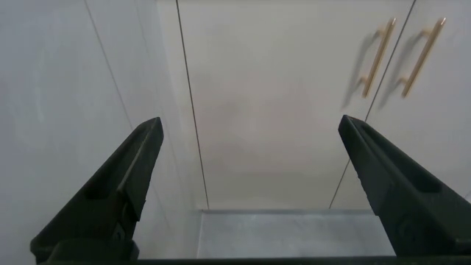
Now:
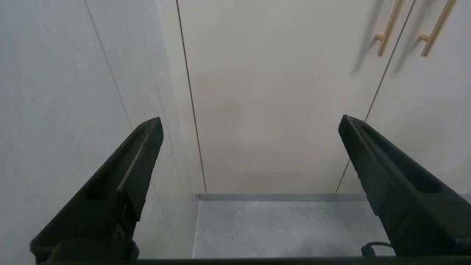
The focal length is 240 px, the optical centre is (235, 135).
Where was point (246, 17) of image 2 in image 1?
[245, 64]
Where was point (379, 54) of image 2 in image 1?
[364, 95]
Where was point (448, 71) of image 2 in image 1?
[427, 106]
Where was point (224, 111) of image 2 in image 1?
[226, 140]
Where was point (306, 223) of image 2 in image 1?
[302, 236]
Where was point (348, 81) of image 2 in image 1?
[337, 114]
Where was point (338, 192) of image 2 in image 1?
[331, 207]
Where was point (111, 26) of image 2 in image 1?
[133, 97]
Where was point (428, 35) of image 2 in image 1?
[407, 78]
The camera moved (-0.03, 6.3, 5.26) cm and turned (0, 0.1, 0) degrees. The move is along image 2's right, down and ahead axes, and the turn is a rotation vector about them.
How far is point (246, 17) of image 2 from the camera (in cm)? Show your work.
Same point in image 1: (245, 64)
Lens distortion: small
Corrected for the turn = (245, 64) rotated by (0, -0.1, 0) degrees = (245, 64)
Parallax in y = 64 − 17 = 47 px
Pixels from centre = 64 − 135 = -71 px
Depth = (focal length × move down − pixels from centre × move ahead) / parallax = (240 × 6.3 − (-71) × 5.26) / 47 = (1512 − (-373.46)) / 47 = 1885.46 / 47 = 40.1 cm
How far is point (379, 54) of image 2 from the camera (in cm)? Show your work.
Same point in image 1: (364, 95)
Lens distortion: small
Corrected for the turn = (364, 95) rotated by (0, -0.1, 0) degrees = (363, 95)
Parallax in y = 95 − 54 = 41 px
Pixels from centre = 95 − 135 = -40 px
Depth = (focal length × move down − pixels from centre × move ahead) / parallax = (240 × 6.3 − (-40) × 5.26) / 41 = (1512 − (-210.4)) / 41 = 1722.4 / 41 = 42.0 cm
